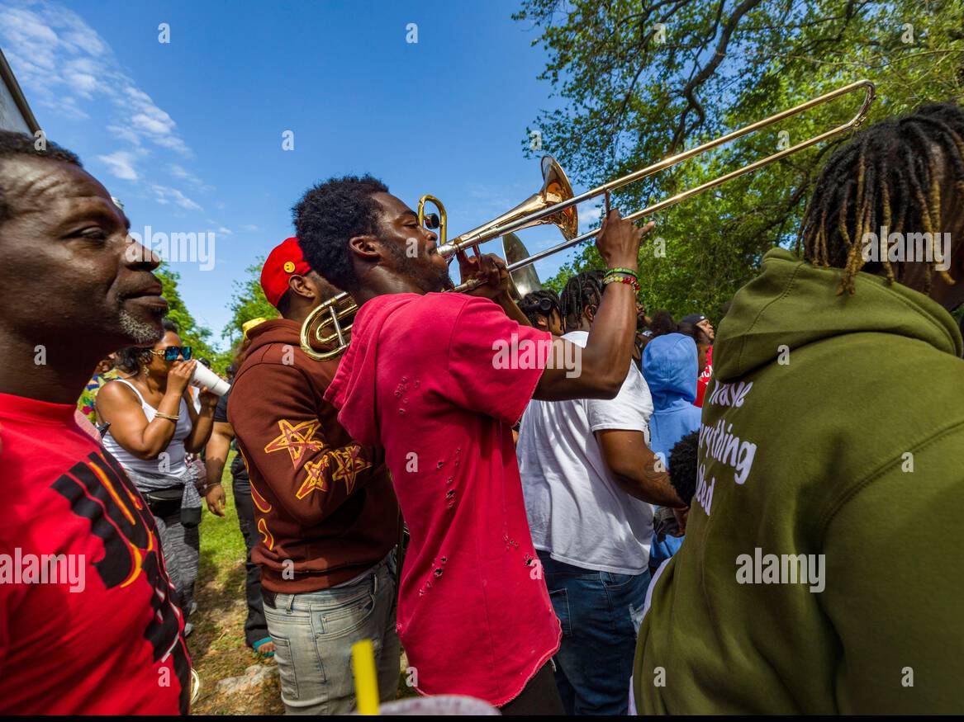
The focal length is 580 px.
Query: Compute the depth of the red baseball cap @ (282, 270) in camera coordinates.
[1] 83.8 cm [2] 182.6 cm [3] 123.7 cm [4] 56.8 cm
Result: [3] 123.7 cm
